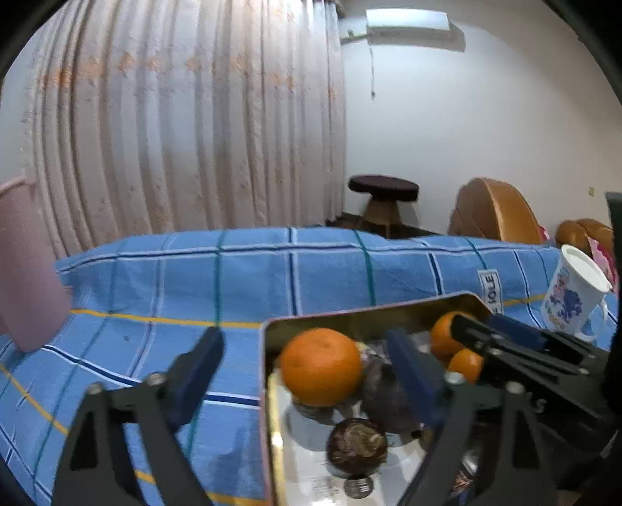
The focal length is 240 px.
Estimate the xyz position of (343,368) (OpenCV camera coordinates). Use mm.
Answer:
(21, 55, 119)

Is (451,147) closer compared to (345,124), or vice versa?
(451,147)

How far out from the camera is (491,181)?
981mm

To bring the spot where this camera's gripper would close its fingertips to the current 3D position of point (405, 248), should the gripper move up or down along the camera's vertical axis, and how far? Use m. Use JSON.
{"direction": "up", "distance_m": 0.054}

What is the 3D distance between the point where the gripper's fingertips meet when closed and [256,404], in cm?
8.1

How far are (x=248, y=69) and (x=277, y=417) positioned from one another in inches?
58.58

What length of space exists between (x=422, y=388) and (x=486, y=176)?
8.230 ft

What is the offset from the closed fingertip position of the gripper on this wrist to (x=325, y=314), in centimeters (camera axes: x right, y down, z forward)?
(1.6, 0.1, 4.4)

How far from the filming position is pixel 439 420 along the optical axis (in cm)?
5.5

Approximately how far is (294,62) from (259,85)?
1.664ft

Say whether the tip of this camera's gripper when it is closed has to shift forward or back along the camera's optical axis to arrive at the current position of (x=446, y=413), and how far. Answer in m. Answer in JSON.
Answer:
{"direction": "back", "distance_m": 0.076}

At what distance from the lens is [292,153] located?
157.2 centimetres

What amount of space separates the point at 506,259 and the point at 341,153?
2.23 meters

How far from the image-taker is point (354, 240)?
25.3 centimetres

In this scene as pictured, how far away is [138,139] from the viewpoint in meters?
0.69

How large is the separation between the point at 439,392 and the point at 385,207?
1945 mm

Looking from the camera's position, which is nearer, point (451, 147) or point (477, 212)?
point (477, 212)

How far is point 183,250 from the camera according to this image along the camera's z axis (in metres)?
0.25

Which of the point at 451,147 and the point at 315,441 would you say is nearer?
the point at 315,441

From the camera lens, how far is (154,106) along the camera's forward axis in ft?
2.24

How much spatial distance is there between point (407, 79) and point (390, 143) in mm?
727

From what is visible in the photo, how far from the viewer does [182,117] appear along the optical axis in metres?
0.82

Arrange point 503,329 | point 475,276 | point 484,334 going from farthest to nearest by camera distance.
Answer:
1. point 475,276
2. point 503,329
3. point 484,334

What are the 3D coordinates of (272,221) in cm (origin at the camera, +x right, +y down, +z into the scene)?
(-21.3, -30.2, 157.4)

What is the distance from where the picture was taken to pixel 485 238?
97.2cm

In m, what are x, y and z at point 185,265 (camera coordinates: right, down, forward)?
(-0.132, -0.001, 0.241)

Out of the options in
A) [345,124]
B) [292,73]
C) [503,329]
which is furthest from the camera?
[345,124]
